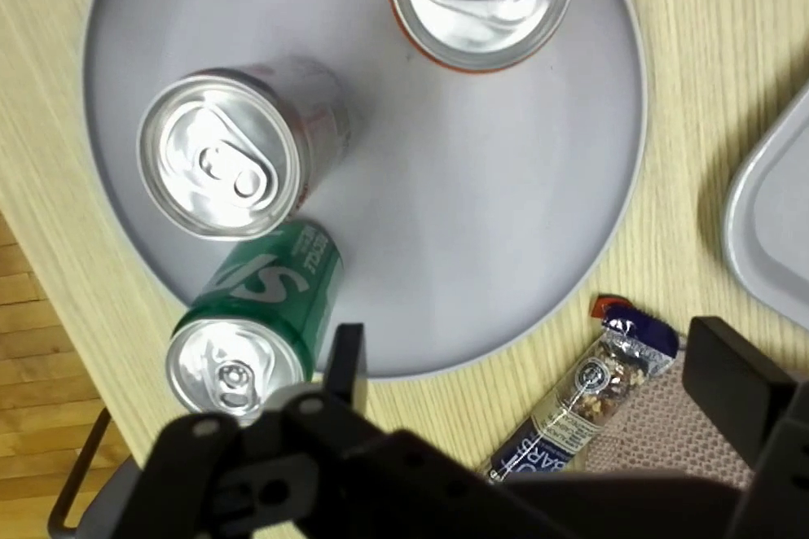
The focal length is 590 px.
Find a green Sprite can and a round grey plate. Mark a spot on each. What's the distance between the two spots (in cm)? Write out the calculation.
Green Sprite can: at (251, 326), depth ≈ 21.8 cm
Round grey plate: at (468, 207), depth ≈ 30.6 cm
Difference across the image ≈ 10.3 cm
Depth difference = 30.6 - 21.8 = 8.8 cm
Distance = √(difference across the image² + depth difference²) = √(10.3² + 8.8²) = 13.5 cm
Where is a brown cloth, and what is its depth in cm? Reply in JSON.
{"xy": [660, 435], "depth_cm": 34.3}
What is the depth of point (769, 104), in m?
0.28
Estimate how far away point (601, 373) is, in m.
0.32
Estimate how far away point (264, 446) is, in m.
0.11
